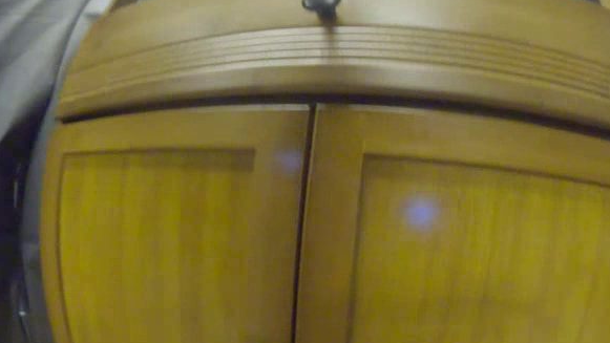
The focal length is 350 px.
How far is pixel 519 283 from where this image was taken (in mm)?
160

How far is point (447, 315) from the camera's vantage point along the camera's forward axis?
16.8cm

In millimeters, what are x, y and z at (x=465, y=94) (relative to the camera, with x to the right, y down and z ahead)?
(92, -56, 180)

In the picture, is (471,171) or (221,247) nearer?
(471,171)

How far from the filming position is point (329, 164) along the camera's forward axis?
19.5 cm

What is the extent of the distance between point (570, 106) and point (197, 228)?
0.836 feet

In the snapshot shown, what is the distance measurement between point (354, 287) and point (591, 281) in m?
0.159

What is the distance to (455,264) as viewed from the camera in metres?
0.171

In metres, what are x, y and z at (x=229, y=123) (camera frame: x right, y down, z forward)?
(-0.048, -0.036, 0.212)

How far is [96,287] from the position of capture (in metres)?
0.232

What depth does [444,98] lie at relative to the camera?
0.611 feet

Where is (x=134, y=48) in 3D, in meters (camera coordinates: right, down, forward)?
(-0.154, -0.134, 0.261)

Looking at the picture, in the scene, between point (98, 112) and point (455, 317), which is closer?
point (455, 317)

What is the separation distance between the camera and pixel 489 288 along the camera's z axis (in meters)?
0.164

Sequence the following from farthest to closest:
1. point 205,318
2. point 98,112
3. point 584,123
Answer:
point 98,112, point 205,318, point 584,123

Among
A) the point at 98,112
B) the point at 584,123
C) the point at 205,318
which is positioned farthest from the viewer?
the point at 98,112

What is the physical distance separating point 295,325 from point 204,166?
130 millimetres

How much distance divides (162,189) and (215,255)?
66 mm

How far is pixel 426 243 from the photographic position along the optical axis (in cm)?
17.7

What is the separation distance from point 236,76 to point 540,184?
20.7 centimetres

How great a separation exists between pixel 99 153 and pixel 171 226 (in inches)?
4.10

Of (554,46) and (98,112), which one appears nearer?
(554,46)

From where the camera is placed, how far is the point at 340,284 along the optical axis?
184 millimetres
